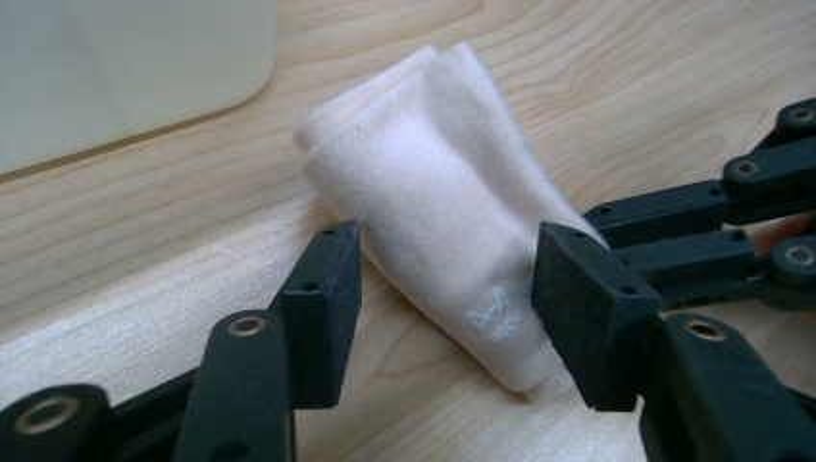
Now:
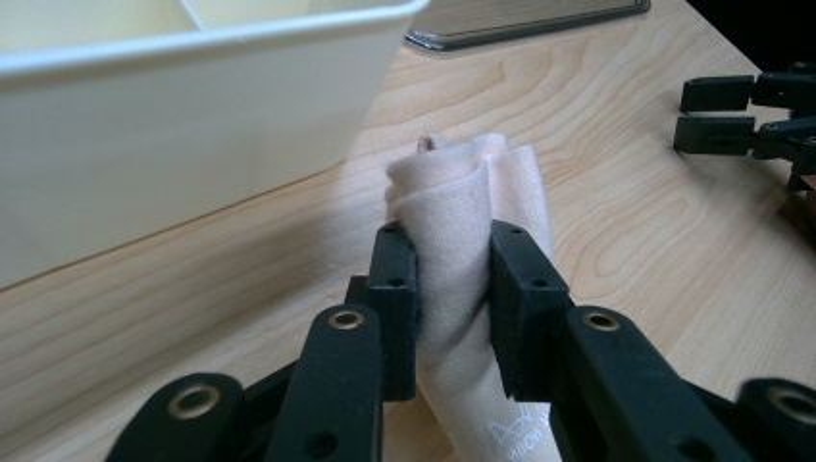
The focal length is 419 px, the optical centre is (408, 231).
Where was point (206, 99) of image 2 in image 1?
out of view
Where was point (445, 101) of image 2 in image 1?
[403, 33]
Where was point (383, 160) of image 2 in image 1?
[315, 97]
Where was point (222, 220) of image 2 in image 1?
[98, 165]
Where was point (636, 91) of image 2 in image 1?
[658, 17]
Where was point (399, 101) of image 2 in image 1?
[344, 34]
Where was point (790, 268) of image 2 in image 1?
out of view
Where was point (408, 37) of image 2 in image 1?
out of view
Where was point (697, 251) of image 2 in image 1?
hidden
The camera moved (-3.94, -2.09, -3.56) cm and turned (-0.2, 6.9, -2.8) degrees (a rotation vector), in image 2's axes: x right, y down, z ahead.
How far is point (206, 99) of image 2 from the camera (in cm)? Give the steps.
Match in image 1: out of view, so can't triangulate
Estimated depth ~ 9.3 cm
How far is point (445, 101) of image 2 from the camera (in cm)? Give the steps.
Match in image 1: (403, 33)
Lens distortion: small
Corrected for the turn = (403, 33) rotated by (0.2, -6.9, 2.8) degrees = (362, 28)
Shift in x = 362 - 445 = -83 px
Pixels from centre = 362 - 408 = -46 px
Depth = (focal length * move right - pixels from centre * move ahead) / shift = (419 * (-3.94) - (-46) * (-3.56)) / (-83) = (-1650.86 - 163.76) / (-83) = -1814.62 / (-83) = 21.9 cm
